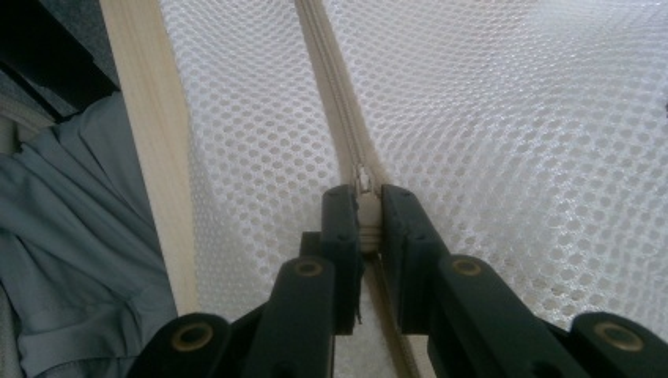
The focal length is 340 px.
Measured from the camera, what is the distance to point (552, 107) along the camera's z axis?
0.123 metres

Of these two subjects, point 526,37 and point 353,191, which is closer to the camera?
point 353,191

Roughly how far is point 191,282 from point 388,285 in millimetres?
104

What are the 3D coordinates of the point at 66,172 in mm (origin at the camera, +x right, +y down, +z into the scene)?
(-178, -11, 227)

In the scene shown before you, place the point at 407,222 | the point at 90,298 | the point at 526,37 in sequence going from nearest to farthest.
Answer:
the point at 407,222 < the point at 526,37 < the point at 90,298

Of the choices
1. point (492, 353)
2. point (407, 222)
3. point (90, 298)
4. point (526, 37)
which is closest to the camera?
point (492, 353)

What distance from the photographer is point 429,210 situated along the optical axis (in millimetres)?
98

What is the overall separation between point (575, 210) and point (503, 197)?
2.7cm

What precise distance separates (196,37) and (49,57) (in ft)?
0.856

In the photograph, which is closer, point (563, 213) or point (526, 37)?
point (563, 213)

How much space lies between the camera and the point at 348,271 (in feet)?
0.238

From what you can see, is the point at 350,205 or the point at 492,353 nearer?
the point at 492,353

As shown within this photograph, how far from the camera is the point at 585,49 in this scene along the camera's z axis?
131 mm

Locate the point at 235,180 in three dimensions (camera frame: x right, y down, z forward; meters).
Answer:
(-0.028, -0.002, 0.099)

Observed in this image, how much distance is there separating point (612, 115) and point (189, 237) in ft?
0.566

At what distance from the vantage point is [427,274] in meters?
0.072

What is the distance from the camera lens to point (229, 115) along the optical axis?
108 mm

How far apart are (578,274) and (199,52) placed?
0.153 meters

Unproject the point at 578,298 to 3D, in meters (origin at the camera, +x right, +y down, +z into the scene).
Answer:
(0.066, 0.029, 0.091)

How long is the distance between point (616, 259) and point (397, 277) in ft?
0.278

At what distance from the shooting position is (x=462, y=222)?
0.095 metres

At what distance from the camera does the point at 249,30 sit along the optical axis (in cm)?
14.9

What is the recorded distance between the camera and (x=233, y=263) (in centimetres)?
9.9
